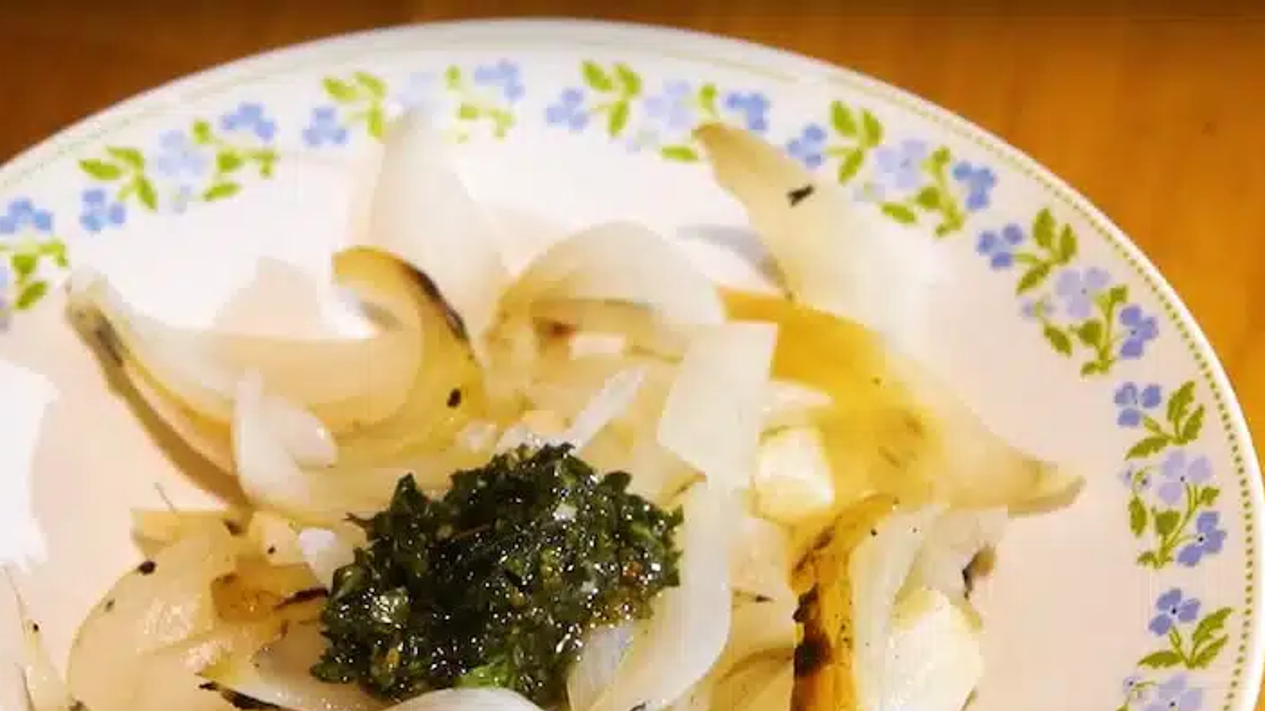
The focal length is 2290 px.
longest side of the chopped parsley: 6.0 centimetres
the chopped parsley depth: 34.0 centimetres
